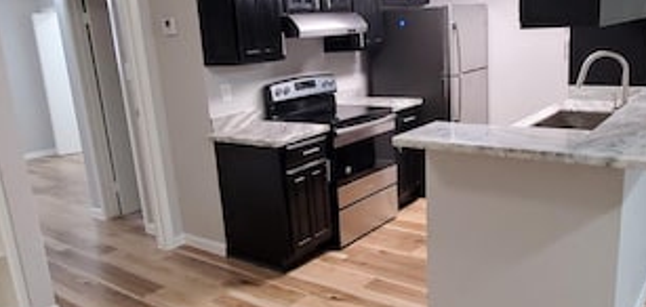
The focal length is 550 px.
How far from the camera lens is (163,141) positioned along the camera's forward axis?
13.2 feet

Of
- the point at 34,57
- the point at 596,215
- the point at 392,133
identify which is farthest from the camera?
the point at 34,57

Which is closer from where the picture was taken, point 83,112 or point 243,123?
point 243,123

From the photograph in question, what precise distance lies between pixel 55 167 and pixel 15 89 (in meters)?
1.22

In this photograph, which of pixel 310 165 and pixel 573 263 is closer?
pixel 573 263

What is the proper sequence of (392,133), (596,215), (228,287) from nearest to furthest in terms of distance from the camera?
(596,215)
(228,287)
(392,133)

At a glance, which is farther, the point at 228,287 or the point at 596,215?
the point at 228,287

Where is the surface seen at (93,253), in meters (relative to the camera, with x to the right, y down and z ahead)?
(-1.70, 0.74, 4.22)

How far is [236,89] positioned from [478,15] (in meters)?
2.27

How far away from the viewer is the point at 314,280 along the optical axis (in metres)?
3.42

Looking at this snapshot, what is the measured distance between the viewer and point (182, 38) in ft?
12.2

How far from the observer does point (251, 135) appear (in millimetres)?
3547

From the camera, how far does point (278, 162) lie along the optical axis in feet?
11.1

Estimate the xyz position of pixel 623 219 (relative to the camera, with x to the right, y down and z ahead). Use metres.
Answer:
(1.20, 0.26, 2.12)

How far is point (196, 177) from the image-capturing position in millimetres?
3958

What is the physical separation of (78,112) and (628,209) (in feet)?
14.1

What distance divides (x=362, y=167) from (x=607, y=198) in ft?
7.13

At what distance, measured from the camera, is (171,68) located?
151 inches

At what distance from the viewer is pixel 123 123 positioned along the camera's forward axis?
4.88m

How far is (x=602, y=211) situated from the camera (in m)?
2.11

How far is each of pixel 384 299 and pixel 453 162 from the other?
1055 millimetres

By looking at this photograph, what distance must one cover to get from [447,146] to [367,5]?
2.53 m

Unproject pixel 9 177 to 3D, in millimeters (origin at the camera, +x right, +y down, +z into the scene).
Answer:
(-1644, 126, 3000)
